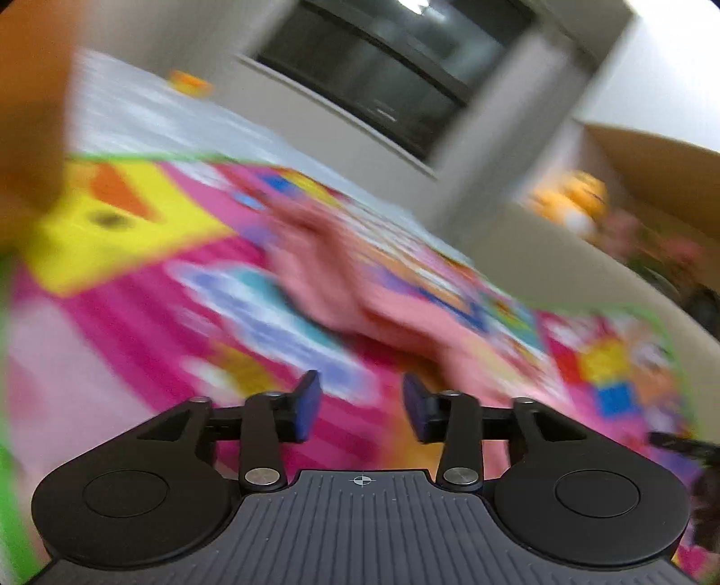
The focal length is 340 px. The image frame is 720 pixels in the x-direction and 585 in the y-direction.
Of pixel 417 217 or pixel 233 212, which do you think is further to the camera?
pixel 417 217

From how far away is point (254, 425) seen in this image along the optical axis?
0.276ft

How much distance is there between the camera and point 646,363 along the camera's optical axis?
0.518m

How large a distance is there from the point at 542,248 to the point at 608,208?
59.6 cm

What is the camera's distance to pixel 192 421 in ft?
0.265

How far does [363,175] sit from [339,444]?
1.956 meters

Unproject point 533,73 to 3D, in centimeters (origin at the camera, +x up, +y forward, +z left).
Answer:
(148.1, 162.5, -110.0)

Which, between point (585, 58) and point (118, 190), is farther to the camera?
point (585, 58)

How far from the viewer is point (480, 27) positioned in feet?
5.178

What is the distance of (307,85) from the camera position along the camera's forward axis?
1734 millimetres

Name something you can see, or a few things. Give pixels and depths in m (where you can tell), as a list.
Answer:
- patterned play mat [135,288]: 0.154 m
- pink garment [360,293]
- orange-brown mass [32,113]
- yellow plush toy [572,203]: 1.158 m
- cardboard box [653,180]

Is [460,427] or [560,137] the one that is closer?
[460,427]

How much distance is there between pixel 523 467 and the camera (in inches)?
2.46

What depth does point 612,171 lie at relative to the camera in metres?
1.186

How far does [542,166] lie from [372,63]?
124.6cm

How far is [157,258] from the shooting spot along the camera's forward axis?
0.606 feet

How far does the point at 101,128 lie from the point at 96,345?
0.341 metres

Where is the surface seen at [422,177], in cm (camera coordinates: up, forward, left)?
(75.5, 196.4, -35.6)
